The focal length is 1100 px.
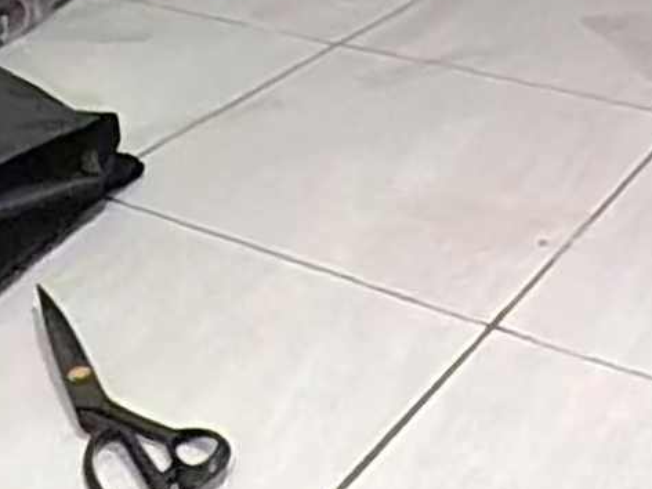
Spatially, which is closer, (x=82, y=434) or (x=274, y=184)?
(x=82, y=434)

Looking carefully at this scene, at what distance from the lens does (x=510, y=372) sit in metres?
0.706

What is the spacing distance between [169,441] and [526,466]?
212 mm

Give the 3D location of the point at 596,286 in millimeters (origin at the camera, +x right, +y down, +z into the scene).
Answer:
(196, 31, 789)

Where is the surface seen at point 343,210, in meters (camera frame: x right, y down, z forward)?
(0.015, -0.028, 0.920)

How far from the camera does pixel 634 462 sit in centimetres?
63.4

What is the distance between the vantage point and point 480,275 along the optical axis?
81.5 centimetres

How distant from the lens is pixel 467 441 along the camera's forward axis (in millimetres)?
644

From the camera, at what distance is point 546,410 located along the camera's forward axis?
0.673 metres

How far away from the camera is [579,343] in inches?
29.04

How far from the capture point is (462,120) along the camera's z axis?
3.488 ft

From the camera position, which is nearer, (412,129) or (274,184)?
(274,184)

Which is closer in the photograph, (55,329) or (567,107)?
(55,329)

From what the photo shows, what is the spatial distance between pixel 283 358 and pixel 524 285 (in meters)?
0.192

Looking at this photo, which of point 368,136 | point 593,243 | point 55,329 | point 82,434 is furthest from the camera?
point 368,136

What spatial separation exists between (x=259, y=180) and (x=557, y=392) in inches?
13.98

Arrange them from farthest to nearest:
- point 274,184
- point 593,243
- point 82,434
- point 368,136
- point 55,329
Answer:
1. point 368,136
2. point 274,184
3. point 593,243
4. point 55,329
5. point 82,434

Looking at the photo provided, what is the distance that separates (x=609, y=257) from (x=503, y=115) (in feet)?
0.905

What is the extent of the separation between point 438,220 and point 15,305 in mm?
336

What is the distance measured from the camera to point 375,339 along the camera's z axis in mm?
750

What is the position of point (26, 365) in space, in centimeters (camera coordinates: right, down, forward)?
(-19.7, 8.0, 72.5)

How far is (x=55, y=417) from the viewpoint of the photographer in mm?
683

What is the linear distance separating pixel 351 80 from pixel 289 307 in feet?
1.392
